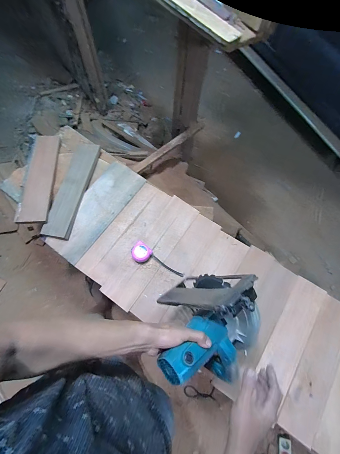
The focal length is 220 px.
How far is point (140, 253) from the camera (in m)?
0.763
